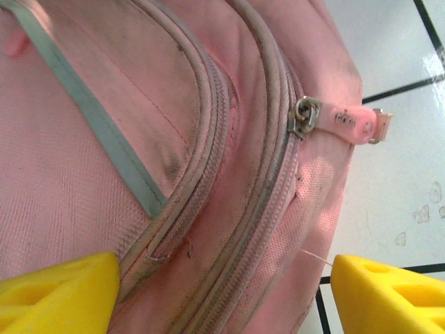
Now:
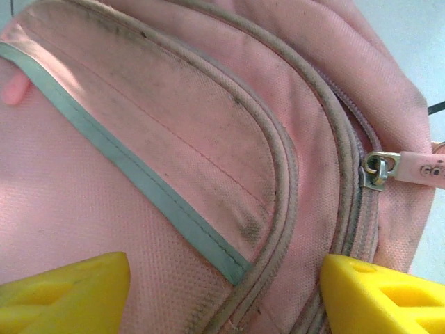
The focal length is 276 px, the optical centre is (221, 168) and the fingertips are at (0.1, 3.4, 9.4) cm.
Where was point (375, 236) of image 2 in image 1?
[293, 182]
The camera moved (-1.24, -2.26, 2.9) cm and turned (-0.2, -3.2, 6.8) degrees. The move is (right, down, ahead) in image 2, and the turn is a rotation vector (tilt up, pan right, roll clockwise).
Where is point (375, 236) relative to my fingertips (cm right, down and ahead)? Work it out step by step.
Match in image 1: (293, 182)
Lens distortion: small
Corrected for the turn = (293, 182) rotated by (0.2, 3.2, -6.8) degrees = (311, 172)
Parallax in x = 311 - 375 = -64 px
Pixels from centre = 311 - 221 = 90 px
Depth = (focal length * move right - pixels from centre * move ahead) / parallax = (276 * (-1.24) - 90 * 2.9) / (-64) = (-342.24 - 261) / (-64) = -603.24 / (-64) = 9.4 cm
Right of the camera = (x - centre x) * depth / focal length = (375 - 221) * 9.4 / 276 = 5.2 cm
Down from the camera = (y - centre y) * depth / focal length = (236 - 168) * 9.4 / 276 = 2.3 cm
Offset = (right, down, depth) - fingertips = (5.2, 2.3, 9.4) - (0.1, 3.4, 9.4) = (5.1, -1.1, 0.0) cm
Would closing now pinch that exact spot? no
